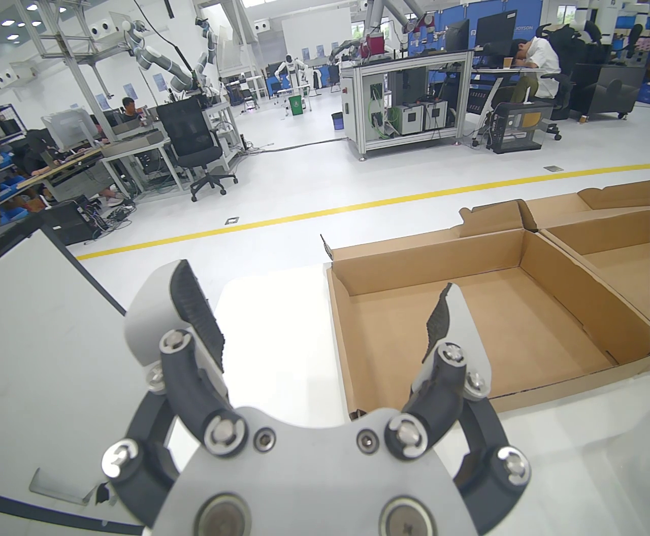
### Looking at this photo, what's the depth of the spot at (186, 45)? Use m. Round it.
Depth: 3.5 meters.

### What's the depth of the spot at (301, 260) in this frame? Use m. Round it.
Looks like 1.7 meters.

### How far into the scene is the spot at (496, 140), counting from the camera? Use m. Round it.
Its depth is about 2.5 meters.

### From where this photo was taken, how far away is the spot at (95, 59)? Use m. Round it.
Roughly 2.8 meters.

